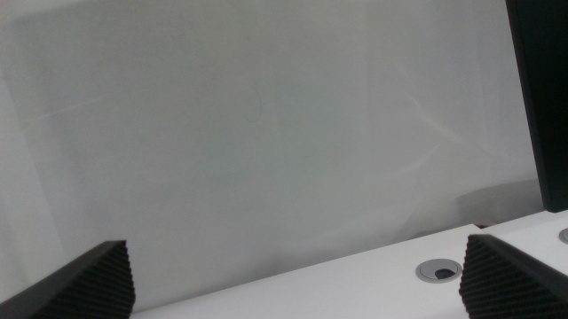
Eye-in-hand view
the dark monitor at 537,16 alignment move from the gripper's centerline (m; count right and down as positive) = +0.243, -0.070
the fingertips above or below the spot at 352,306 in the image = above
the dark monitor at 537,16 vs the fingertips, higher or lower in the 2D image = higher
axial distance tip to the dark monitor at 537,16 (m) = 0.324
